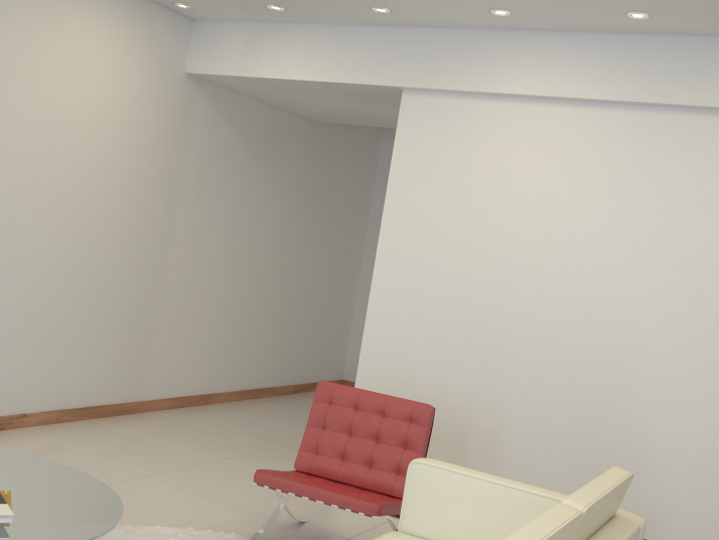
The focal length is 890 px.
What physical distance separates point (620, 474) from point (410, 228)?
3.19 meters

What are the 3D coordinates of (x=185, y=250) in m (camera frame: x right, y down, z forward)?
(-1.45, -0.17, 7.52)

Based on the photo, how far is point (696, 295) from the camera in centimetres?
531

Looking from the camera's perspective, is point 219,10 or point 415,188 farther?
point 219,10

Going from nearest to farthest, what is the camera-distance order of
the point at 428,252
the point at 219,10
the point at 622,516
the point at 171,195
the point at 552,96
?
1. the point at 622,516
2. the point at 552,96
3. the point at 428,252
4. the point at 219,10
5. the point at 171,195

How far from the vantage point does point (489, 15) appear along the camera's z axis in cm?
561

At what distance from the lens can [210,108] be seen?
24.6 ft

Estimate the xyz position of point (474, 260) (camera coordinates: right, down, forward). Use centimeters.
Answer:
(78, -7, 599)

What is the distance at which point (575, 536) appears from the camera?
2740 mm

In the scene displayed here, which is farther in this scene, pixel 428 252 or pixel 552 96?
pixel 428 252

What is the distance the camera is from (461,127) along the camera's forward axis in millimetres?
6084

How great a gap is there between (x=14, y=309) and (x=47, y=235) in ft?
1.79

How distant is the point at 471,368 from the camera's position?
19.5 ft

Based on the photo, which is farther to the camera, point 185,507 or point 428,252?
point 428,252

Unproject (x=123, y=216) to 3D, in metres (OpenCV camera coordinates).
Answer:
(-1.79, -0.41, 6.81)

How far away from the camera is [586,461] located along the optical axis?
5.57m

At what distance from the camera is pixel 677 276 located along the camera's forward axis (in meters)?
5.37

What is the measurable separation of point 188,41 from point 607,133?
346 cm

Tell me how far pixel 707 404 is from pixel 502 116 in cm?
223

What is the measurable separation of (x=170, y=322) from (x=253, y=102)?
210 centimetres

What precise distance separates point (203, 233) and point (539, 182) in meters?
3.15

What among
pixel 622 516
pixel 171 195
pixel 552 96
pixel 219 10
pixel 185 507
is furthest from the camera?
pixel 171 195

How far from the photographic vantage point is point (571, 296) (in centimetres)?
567
